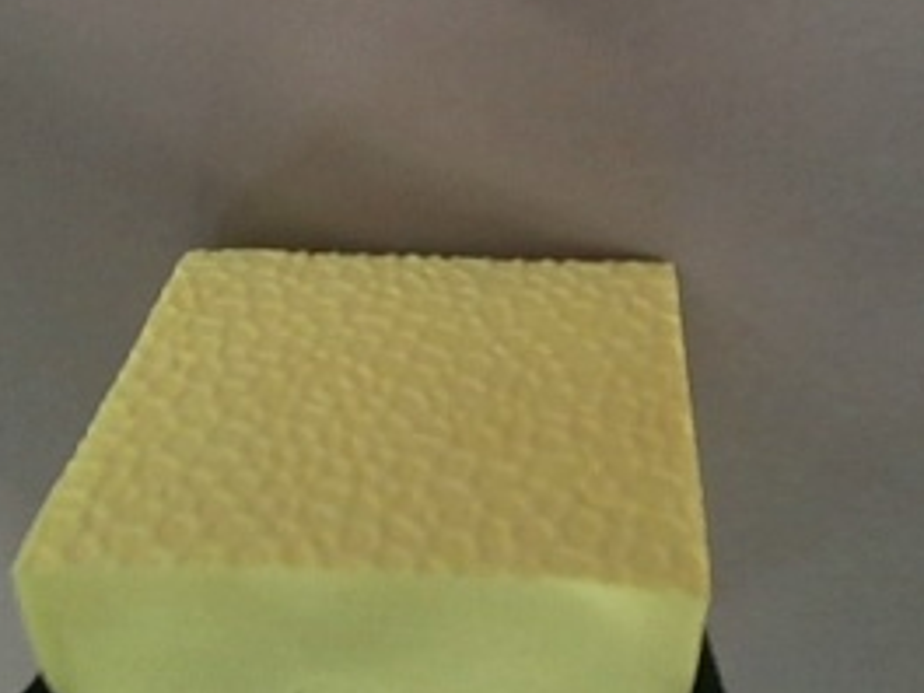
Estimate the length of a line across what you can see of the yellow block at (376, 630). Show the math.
Actual span: about 6.0 cm
Opposite edges: (29, 630), (701, 630)
Span in the image = 701 - 29 = 672 px
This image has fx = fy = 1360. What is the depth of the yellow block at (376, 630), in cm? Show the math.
Depth = focal length * actual span / span in the image = 1360 * 6.0 / 672 = 12.1 cm
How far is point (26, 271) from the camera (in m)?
0.177
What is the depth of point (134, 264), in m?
0.175
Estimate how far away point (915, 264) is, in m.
0.165
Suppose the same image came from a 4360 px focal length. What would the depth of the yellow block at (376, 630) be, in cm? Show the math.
Depth = focal length * actual span / span in the image = 4360 * 6.0 / 672 = 38.9 cm
